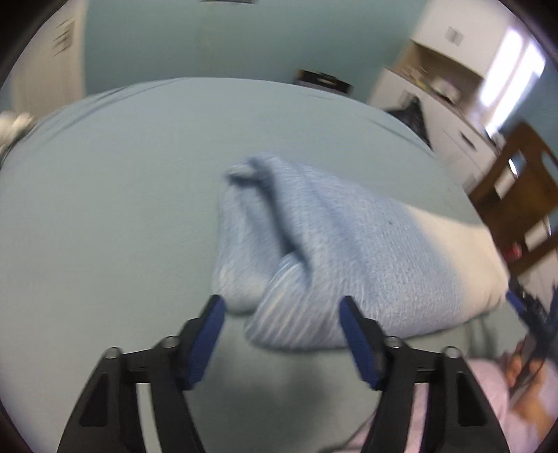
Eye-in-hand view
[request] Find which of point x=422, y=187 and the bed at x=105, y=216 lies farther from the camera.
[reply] Point x=422, y=187 lies farther out.
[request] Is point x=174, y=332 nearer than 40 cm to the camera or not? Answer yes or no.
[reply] Yes
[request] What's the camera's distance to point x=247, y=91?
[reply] Somewhere near 44.9 cm.
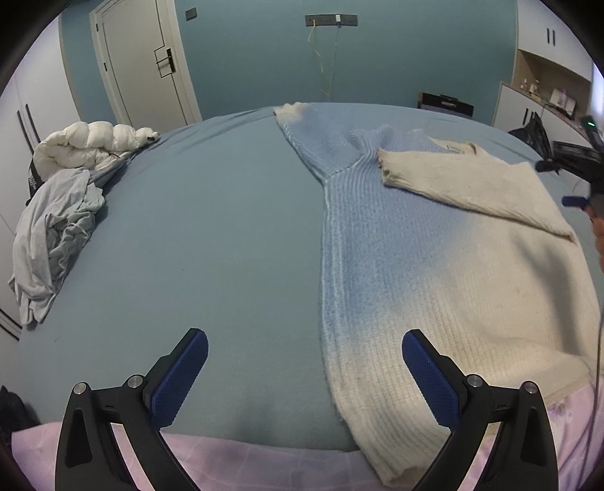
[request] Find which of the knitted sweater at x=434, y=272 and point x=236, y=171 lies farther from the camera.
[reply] Point x=236, y=171 lies farther out.
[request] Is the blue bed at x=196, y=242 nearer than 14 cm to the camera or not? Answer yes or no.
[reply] No
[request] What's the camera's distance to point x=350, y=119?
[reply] Somewhere near 55.9 cm.
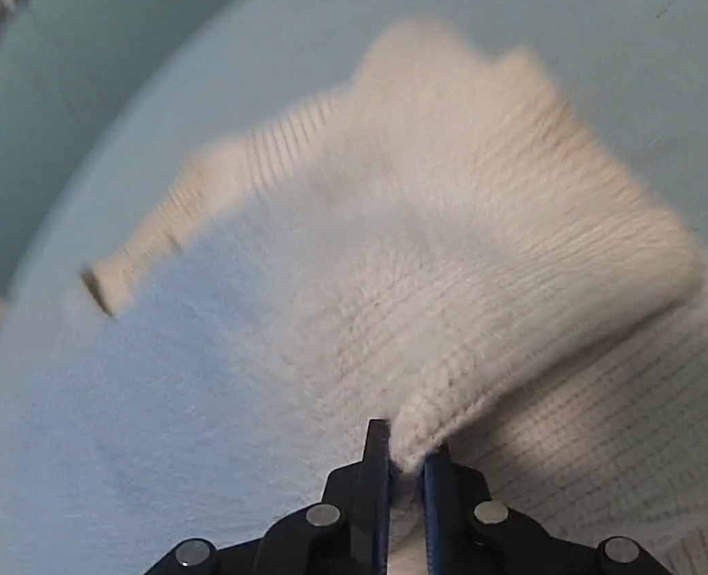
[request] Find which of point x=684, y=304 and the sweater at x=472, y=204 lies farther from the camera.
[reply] The sweater at x=472, y=204 lies farther out.
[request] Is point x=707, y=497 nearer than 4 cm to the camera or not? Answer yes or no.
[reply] No
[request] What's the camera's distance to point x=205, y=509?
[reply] Somewhere near 17.0 cm.
